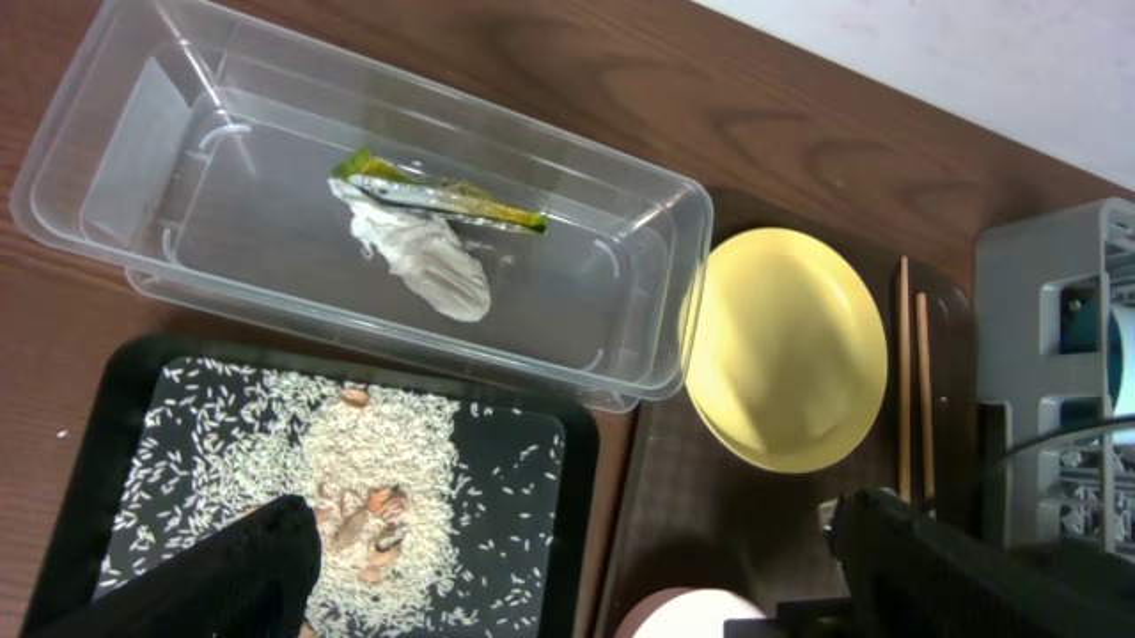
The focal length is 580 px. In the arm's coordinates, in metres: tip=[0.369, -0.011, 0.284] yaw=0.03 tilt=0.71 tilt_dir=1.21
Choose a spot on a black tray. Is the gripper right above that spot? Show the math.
Black tray: at (80, 539)
Going straight down, the gripper lands at: (426, 455)
Gap right in the picture ~ -0.175 m
Gap up in the picture ~ -0.043 m
Picture right, in the arm's axes = (cos(yaw), sin(yaw)) = (cos(0.03), sin(0.03)) = (1.000, 0.030)
Picture up, in the arm's axes = (-sin(yaw), cos(yaw)) = (-0.030, 1.000)
Move = gap right * picture right + gap up * picture up = -0.175 * (1.000, 0.030) + (-0.043) * (-0.030, 1.000) = (-0.174, -0.048) m
Goal = tip + move = (0.369, -0.011) + (-0.174, -0.048) = (0.195, -0.059) m
Length of the move = sqrt((-0.174)**2 + (-0.048)**2) = 0.180 m
Lined up (within 0.02 m)? 0.180 >= 0.02, so no
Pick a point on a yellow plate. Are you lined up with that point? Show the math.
Yellow plate: at (786, 380)
Going straight down, the gripper lands at: (426, 455)
Gap right in the picture ~ 0.270 m
Gap up in the picture ~ 0.056 m
Picture right, in the arm's axes = (cos(yaw), sin(yaw)) = (cos(0.03), sin(0.03)) = (1.000, 0.030)
Picture up, in the arm's axes = (-sin(yaw), cos(yaw)) = (-0.030, 1.000)
Move = gap right * picture right + gap up * picture up = 0.270 * (1.000, 0.030) + 0.056 * (-0.030, 1.000) = (0.268, 0.064) m
Goal = tip + move = (0.369, -0.011) + (0.268, 0.064) = (0.637, 0.053) m
Length of the move = sqrt(0.268**2 + 0.064**2) = 0.276 m
Lined up (within 0.02 m)? 0.276 >= 0.02, so no
